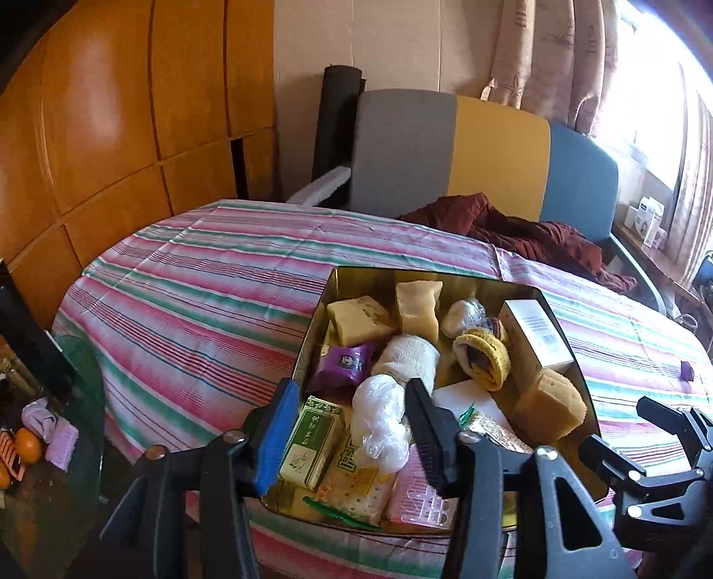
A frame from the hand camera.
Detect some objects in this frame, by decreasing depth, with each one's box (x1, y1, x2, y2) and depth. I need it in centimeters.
- dark red cloth: [400, 193, 637, 294], 50.4 cm
- clear plastic bag: [440, 298, 486, 339], 28.9 cm
- yellow sponge: [396, 281, 443, 345], 28.7 cm
- yellow sponge: [327, 296, 397, 347], 28.5 cm
- purple snack package: [306, 343, 373, 392], 24.5 cm
- yellow fabric roll: [453, 328, 511, 391], 23.3 cm
- white box: [499, 299, 574, 392], 22.9 cm
- cracker package: [279, 396, 345, 490], 19.7 cm
- cracker package: [459, 407, 533, 453], 17.9 cm
- gold metal tray: [262, 267, 607, 538], 17.5 cm
- yellow sponge: [509, 369, 587, 444], 17.5 cm
- cracker package: [316, 431, 396, 526], 16.5 cm
- clear plastic bag: [351, 375, 410, 473], 16.2 cm

